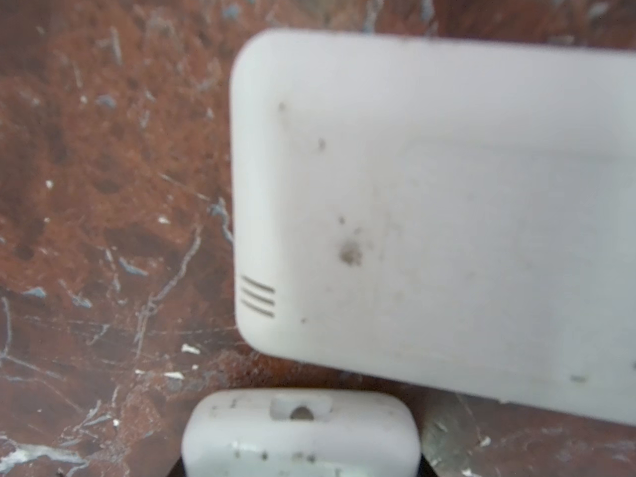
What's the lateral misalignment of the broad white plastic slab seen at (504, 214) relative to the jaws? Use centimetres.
Right: 2.8 cm
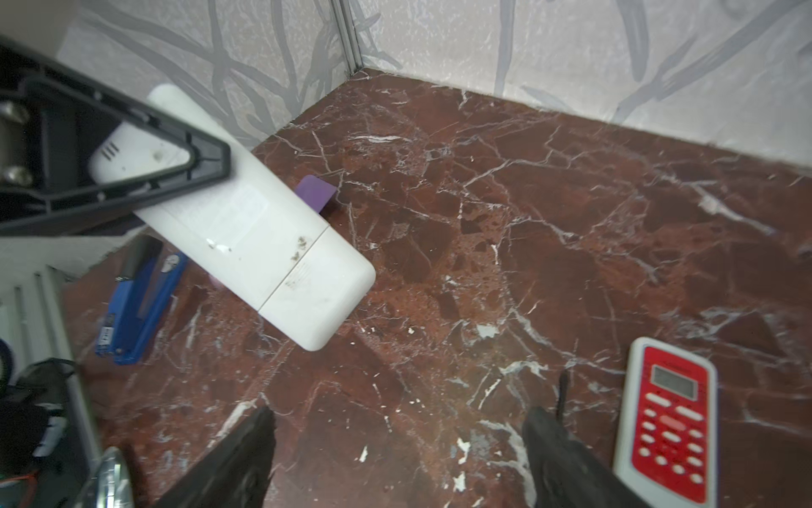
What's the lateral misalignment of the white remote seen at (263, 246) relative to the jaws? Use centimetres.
Left: 6.1 cm
